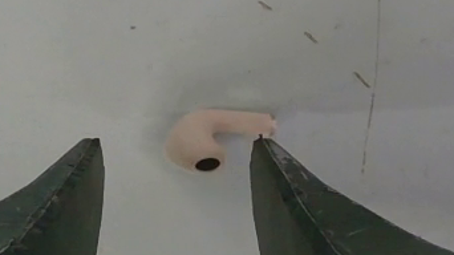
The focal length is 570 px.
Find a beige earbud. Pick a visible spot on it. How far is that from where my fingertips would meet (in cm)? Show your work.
Where the fingertips would meet: at (176, 149), depth ≈ 14.9 cm
Beige earbud: at (195, 150), depth ≈ 16.4 cm
Forward = object depth − fingertip depth = 16.4 − 14.9 = 1.5 cm
Right of the fingertips ≈ 0.5 cm
Down from the fingertips ≈ 0.2 cm
Distance = √(forward² + right² + down²) = √(1.5² + 0.5² + 0.2²) = 1.6 cm
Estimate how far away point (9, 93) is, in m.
0.160
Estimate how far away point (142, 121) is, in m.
0.163
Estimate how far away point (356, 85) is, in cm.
16.1
